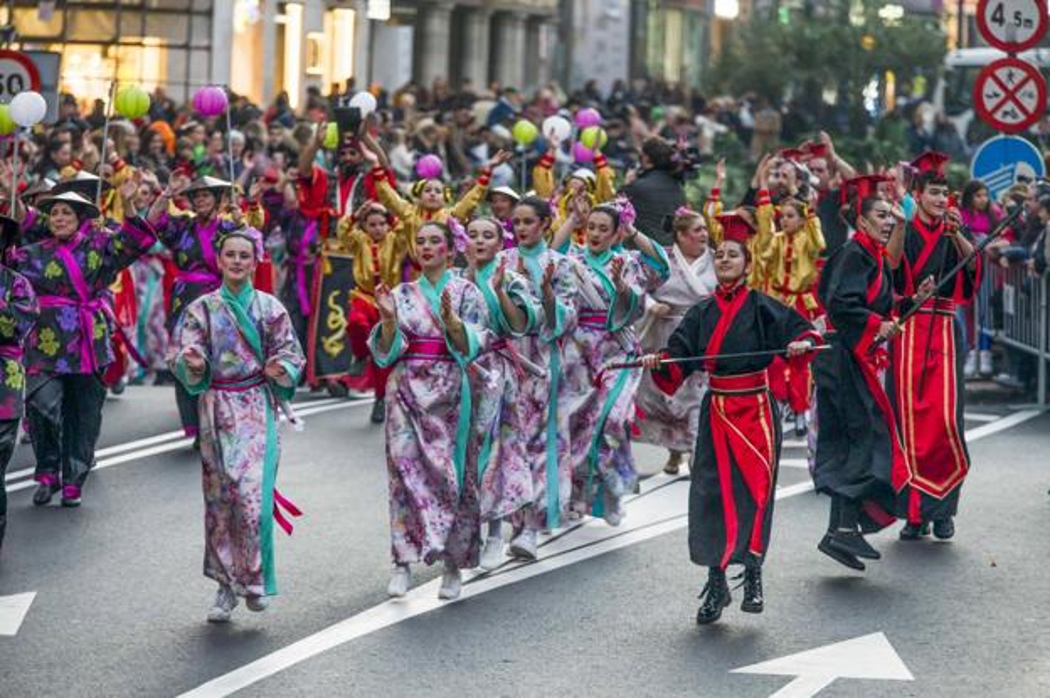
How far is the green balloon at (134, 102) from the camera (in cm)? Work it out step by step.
Opposite edges: (114, 103), (150, 103)
True span ≈ 25.9 cm
Span in pixels = 150 - 114 = 36 px
Focal length ≈ 2560 px
Depth = focal length * true span / span in pixels = 2560 * 25.9 / 36 = 1841.8 cm
